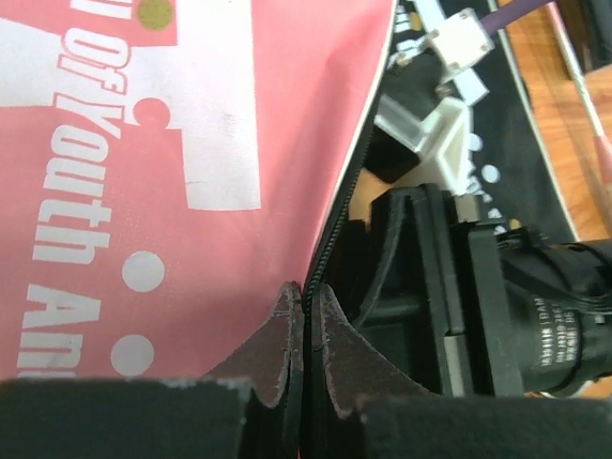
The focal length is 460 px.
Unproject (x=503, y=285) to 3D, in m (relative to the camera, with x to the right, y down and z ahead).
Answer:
(0.064, 0.018, 0.147)

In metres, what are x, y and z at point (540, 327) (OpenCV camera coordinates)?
(0.079, 0.033, 0.154)

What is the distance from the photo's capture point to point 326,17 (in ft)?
0.564

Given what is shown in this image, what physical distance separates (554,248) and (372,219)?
7.4cm

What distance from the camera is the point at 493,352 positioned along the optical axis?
0.453ft

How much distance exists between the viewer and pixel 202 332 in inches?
6.40

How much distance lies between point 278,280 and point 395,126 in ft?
0.244

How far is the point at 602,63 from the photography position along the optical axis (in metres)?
0.384

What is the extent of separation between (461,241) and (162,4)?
0.138 meters

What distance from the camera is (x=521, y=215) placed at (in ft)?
1.046

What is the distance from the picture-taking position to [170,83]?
6.68 inches

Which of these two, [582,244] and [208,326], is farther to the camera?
[582,244]

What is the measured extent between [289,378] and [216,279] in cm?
9.2

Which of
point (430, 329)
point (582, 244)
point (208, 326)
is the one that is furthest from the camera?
point (582, 244)

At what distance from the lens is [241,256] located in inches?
6.56

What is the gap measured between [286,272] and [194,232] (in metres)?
0.036

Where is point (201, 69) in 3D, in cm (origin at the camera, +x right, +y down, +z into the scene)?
(-3.9, -5.9, 17.2)

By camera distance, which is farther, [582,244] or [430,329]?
[582,244]

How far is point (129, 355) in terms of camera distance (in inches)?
6.11

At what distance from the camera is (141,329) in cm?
15.7

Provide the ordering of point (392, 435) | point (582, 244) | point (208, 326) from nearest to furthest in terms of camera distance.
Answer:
point (392, 435) < point (208, 326) < point (582, 244)

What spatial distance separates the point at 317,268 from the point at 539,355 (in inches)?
3.30
